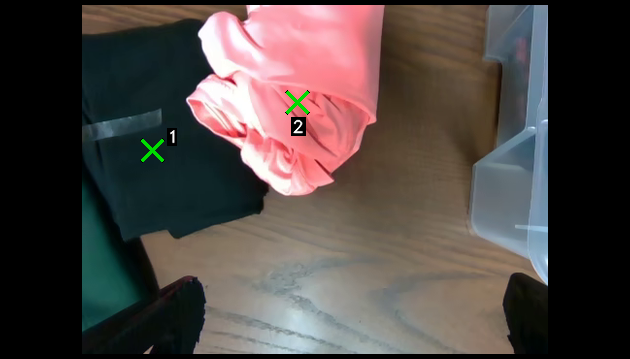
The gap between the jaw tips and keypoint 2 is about 184 millimeters.
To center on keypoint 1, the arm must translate left.
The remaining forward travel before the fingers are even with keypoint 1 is 162 millimeters.
